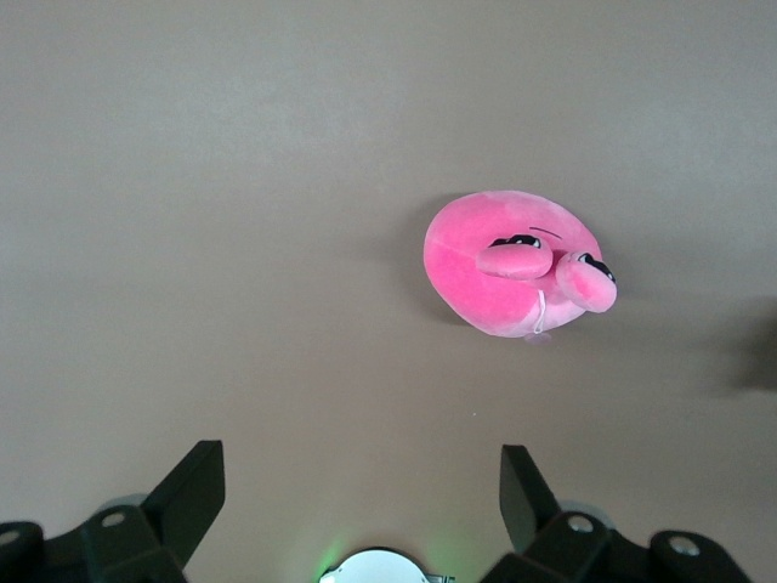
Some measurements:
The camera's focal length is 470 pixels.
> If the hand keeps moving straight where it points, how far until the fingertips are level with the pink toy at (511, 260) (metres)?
0.227m
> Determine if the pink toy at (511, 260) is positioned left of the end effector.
no
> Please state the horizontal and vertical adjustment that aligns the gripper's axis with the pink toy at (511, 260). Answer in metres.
0.107m to the right and 0.072m up
